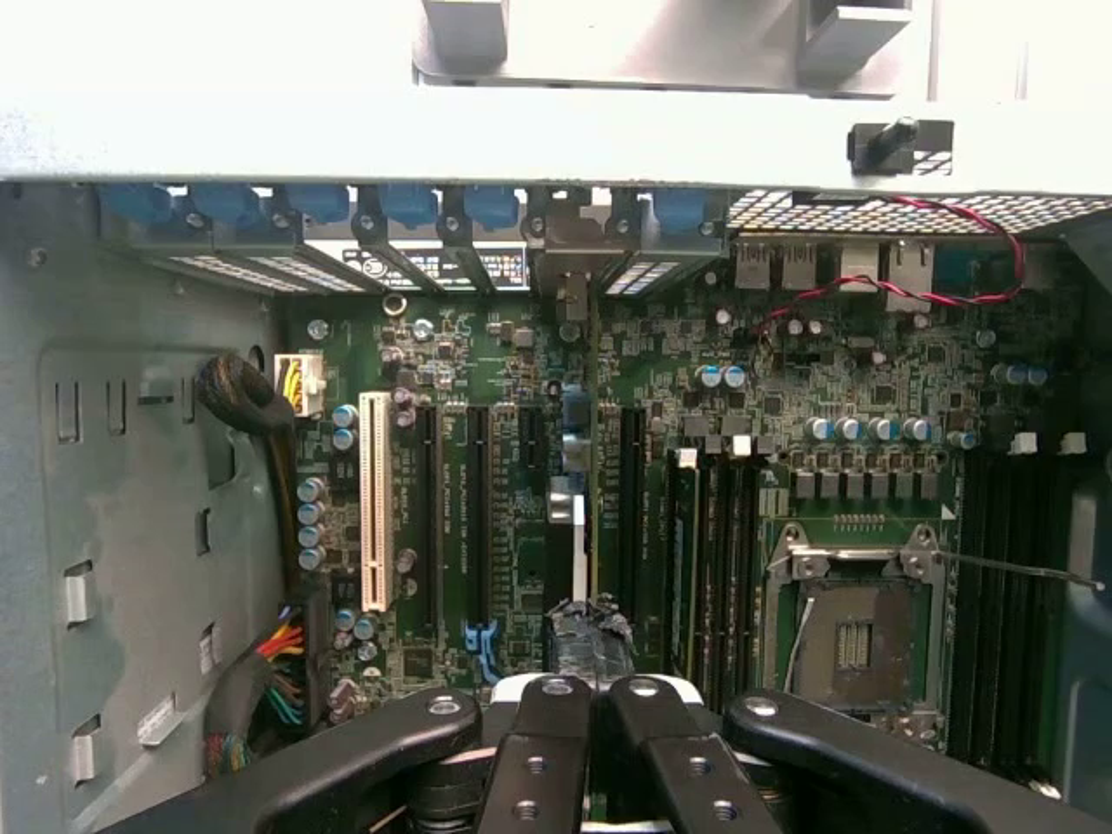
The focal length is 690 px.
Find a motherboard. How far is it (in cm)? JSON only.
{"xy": [720, 459], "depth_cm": 27.2}
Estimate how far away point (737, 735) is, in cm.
9.8
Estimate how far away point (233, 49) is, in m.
0.28
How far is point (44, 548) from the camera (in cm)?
14.8
